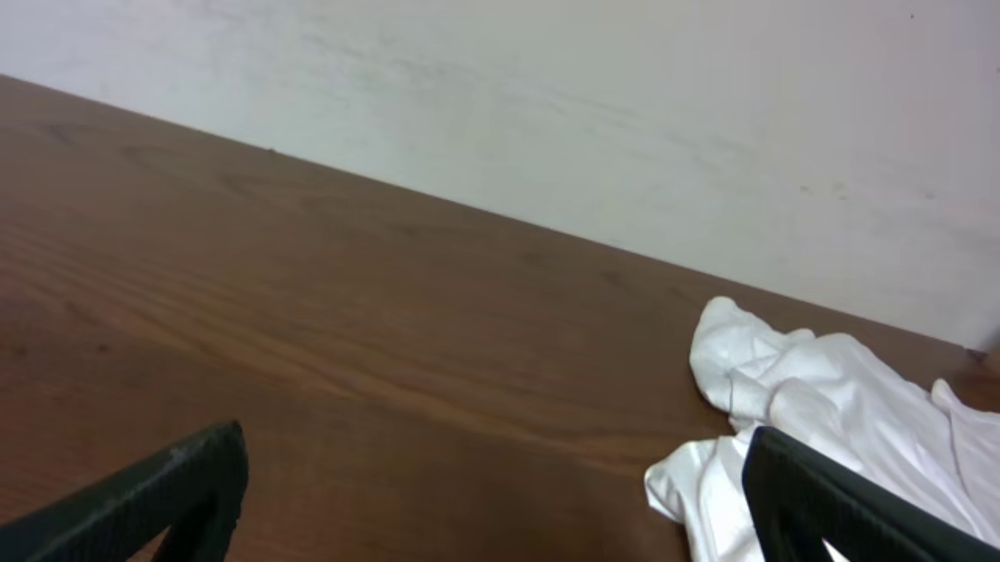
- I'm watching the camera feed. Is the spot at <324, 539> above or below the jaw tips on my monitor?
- Below
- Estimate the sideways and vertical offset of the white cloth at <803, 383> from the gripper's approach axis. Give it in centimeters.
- Right: 24.0 cm / down: 16.7 cm
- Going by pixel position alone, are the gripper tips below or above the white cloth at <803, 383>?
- Below
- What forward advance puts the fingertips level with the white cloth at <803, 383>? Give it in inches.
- 10.0 in
